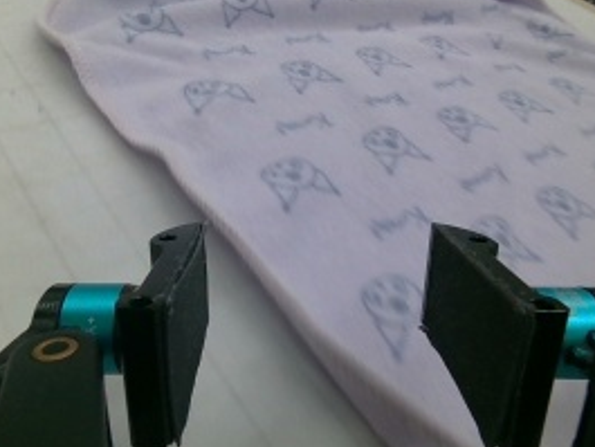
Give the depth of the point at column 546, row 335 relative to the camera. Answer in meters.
Approximately 0.07 m
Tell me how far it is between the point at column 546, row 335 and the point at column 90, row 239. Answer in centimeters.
Approximately 12 cm
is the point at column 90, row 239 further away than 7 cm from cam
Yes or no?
Yes
